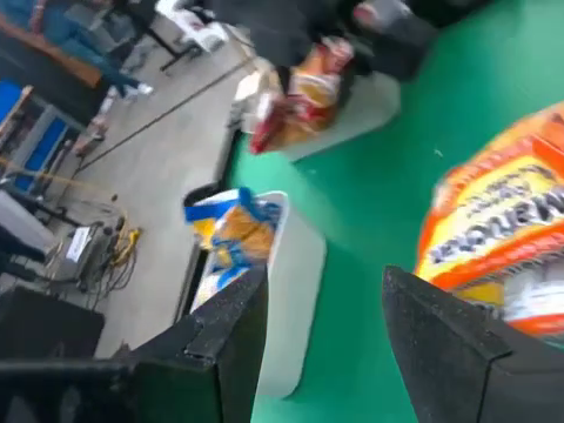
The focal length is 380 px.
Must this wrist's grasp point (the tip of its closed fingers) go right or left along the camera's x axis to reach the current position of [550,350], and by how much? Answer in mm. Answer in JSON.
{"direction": "right", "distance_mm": 31}

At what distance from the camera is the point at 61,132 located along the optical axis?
4800 mm

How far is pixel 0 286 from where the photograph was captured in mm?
2447

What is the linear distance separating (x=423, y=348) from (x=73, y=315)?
277.4cm

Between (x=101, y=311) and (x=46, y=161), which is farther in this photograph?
(x=46, y=161)

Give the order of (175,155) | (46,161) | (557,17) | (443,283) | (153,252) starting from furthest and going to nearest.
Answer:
(46,161), (175,155), (153,252), (557,17), (443,283)

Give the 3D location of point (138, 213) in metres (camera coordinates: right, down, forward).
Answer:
(-1.171, 0.015, 3.122)

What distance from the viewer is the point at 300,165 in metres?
0.537

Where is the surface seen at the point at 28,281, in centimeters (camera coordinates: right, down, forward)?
(-200.5, 55.4, 302.9)

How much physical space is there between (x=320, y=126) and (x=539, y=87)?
212mm

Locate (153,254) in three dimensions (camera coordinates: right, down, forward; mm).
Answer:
(-877, 293, 2611)

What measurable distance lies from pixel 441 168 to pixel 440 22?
22.9 cm

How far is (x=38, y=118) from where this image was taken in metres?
4.673

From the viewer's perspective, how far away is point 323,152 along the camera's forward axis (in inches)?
20.34

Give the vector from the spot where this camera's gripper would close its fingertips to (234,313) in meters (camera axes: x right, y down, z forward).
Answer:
(-0.022, 0.000, -0.034)

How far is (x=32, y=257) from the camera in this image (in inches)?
132.00

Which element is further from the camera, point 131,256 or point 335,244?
point 131,256

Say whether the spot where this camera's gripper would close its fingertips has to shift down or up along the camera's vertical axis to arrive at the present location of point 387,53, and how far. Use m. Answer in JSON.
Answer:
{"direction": "up", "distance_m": 0.139}

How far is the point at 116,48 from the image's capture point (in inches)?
179.89

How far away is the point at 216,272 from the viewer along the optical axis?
423 mm

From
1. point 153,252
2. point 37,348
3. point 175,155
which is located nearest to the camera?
point 37,348

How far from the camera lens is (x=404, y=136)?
1.423 ft

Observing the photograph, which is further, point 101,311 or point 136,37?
point 136,37

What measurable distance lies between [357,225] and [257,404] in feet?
0.696

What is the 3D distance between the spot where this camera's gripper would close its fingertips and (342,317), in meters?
0.275

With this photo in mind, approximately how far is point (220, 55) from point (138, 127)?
1.292 metres

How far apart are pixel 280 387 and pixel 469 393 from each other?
312 millimetres
